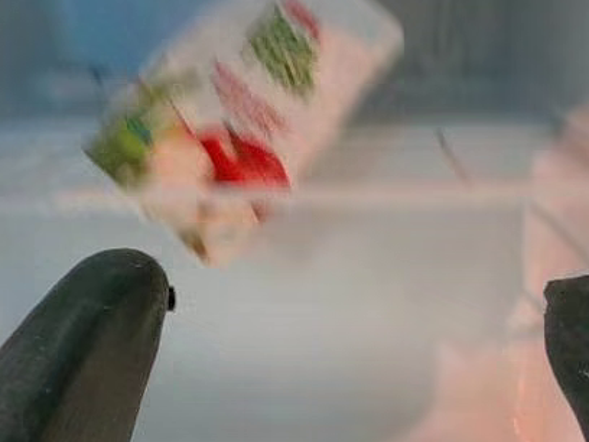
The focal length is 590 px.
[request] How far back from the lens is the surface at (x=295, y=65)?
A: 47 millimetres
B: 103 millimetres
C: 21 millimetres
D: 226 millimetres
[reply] D: 226 millimetres
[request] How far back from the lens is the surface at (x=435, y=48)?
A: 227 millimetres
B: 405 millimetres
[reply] B: 405 millimetres
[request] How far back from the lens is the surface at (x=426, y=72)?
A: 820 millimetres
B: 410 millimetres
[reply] B: 410 millimetres
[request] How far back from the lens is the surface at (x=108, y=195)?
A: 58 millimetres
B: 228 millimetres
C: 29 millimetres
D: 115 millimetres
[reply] B: 228 millimetres
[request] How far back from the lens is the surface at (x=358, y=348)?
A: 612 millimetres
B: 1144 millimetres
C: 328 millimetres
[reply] C: 328 millimetres
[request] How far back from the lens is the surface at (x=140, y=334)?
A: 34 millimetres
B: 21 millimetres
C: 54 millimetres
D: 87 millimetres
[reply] D: 87 millimetres
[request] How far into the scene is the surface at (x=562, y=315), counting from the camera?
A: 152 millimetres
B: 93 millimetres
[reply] B: 93 millimetres
